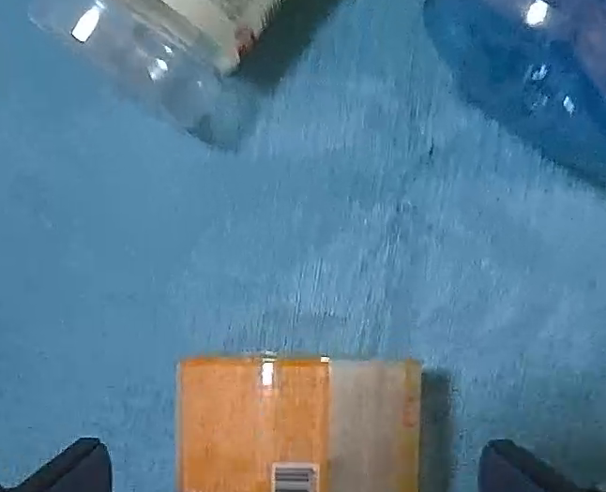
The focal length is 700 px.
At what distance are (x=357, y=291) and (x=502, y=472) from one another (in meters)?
0.09

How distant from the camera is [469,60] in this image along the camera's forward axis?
17.6 cm

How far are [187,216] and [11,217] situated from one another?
0.249ft

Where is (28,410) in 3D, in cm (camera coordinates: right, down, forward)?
(-9.7, 5.7, 22.8)

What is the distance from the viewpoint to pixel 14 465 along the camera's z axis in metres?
0.23

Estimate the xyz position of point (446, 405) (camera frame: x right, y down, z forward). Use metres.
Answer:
(0.040, 0.043, 0.185)

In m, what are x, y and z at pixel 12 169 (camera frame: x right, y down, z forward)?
(-0.111, -0.031, 0.250)

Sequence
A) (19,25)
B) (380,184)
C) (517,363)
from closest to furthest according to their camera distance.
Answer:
(517,363) < (380,184) < (19,25)

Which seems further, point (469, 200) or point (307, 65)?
point (307, 65)

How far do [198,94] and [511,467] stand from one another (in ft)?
0.52

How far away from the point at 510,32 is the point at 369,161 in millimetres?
69

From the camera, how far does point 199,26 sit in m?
0.18

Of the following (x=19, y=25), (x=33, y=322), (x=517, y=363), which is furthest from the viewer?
(x=19, y=25)

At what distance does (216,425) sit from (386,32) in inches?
5.26

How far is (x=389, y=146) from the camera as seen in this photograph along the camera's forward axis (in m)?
0.20

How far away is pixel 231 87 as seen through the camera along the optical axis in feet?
0.74

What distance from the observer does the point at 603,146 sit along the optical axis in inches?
6.36

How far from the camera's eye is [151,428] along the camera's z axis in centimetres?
21.2

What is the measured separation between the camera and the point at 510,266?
7.38 inches

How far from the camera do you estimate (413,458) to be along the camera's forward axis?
148 mm

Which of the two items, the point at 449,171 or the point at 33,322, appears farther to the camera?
the point at 33,322

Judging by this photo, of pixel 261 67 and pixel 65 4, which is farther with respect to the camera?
pixel 261 67

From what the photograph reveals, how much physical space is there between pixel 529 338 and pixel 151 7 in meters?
0.14
